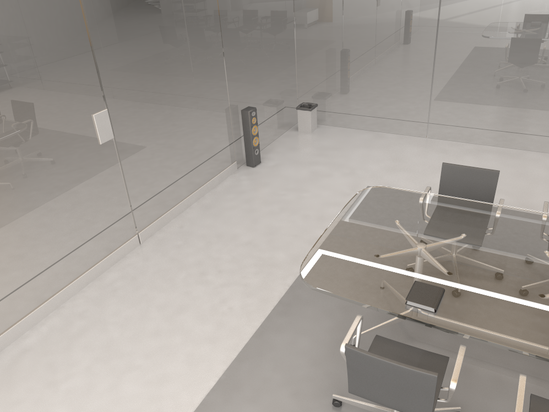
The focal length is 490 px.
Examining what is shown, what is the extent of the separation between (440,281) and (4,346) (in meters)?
3.03

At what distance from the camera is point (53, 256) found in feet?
12.3

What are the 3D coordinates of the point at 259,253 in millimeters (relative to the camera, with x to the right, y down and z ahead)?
(-132, 422, 4332)

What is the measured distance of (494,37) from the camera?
17.8ft

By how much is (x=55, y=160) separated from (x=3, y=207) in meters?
0.51

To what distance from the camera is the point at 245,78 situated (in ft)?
18.6

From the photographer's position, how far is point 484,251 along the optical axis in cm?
295

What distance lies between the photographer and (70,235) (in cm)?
385

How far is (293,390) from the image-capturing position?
119 inches

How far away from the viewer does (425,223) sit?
3264 millimetres

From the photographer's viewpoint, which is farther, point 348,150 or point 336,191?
point 348,150

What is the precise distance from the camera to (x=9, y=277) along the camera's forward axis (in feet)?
11.3

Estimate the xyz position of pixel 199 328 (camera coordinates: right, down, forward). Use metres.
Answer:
(-0.55, 0.89, 3.57)

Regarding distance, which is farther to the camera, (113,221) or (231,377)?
(113,221)

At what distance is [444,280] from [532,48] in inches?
150

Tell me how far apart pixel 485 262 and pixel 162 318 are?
7.55ft

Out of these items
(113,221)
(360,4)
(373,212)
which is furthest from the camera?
(360,4)

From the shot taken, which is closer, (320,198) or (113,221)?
(113,221)

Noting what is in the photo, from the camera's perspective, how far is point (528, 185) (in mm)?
5085

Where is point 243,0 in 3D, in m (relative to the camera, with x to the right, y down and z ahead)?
(-0.34, -2.24, 5.33)

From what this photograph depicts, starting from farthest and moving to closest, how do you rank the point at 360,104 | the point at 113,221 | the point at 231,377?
the point at 360,104, the point at 113,221, the point at 231,377

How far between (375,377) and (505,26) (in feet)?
15.0

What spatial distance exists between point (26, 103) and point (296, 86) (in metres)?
4.20
